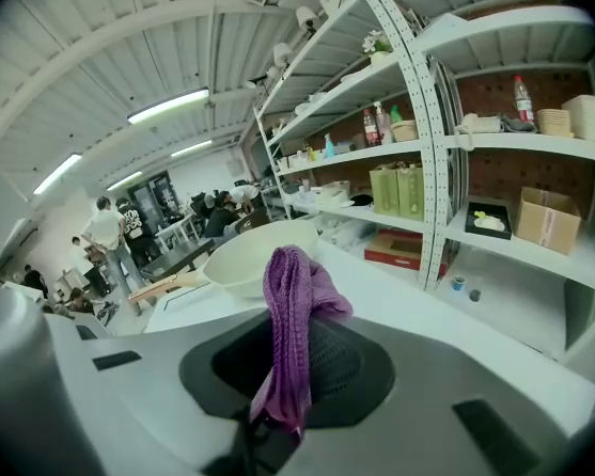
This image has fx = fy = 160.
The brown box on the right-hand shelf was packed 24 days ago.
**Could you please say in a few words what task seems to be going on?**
Handling a purple cloth

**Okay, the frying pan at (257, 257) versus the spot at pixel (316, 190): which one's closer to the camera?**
the frying pan at (257, 257)

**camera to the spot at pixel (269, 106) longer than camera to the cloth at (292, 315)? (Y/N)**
Y

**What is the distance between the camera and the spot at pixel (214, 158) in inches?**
approx. 197.3 inches

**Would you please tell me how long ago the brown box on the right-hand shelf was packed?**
The brown box was packed 24 days ago.

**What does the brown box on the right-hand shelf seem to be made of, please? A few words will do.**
Cardboard

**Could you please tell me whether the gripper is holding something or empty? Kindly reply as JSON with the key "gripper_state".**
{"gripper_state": "holding something"}

